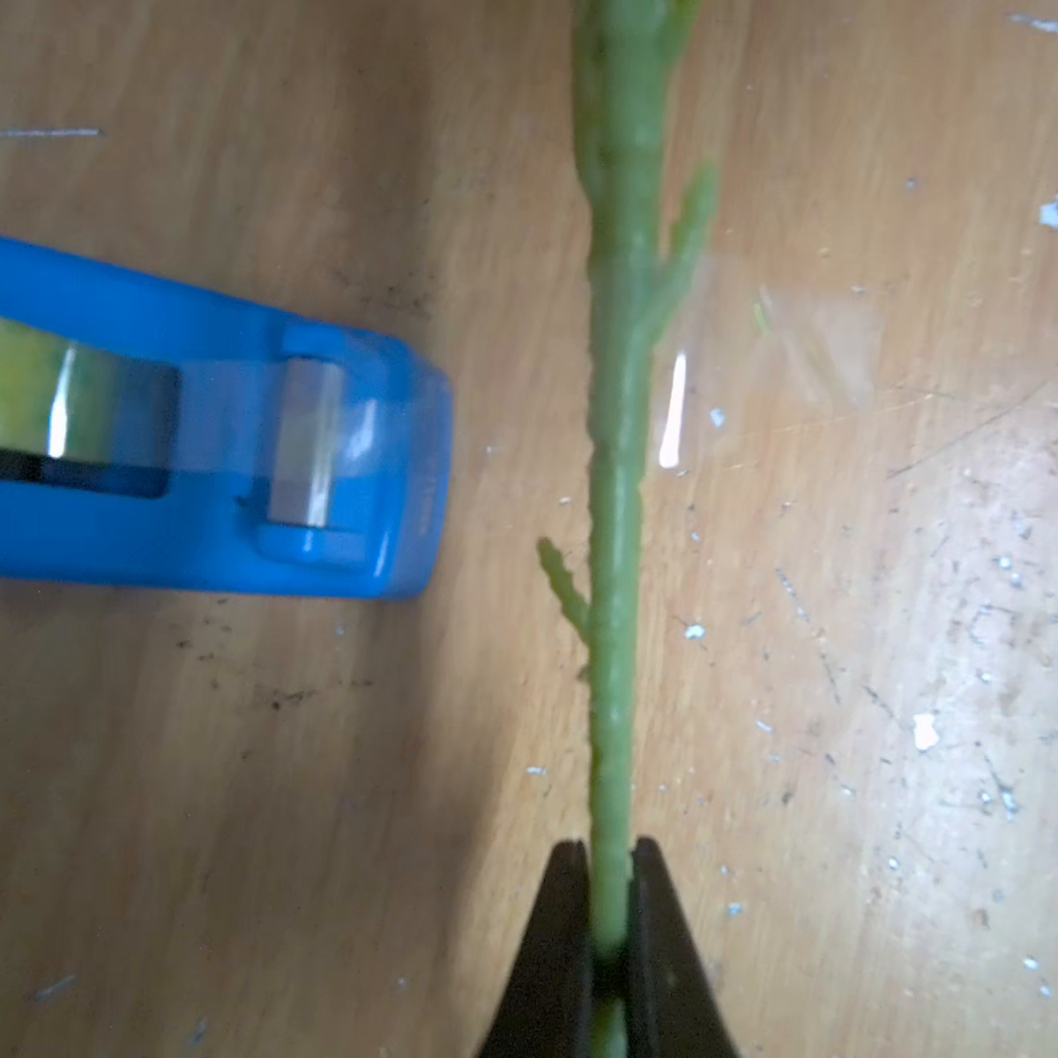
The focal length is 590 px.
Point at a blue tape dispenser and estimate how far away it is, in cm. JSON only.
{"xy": [3, 409], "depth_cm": 8.6}
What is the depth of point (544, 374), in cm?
13.9
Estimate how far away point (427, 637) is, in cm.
13.6
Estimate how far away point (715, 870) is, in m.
0.135
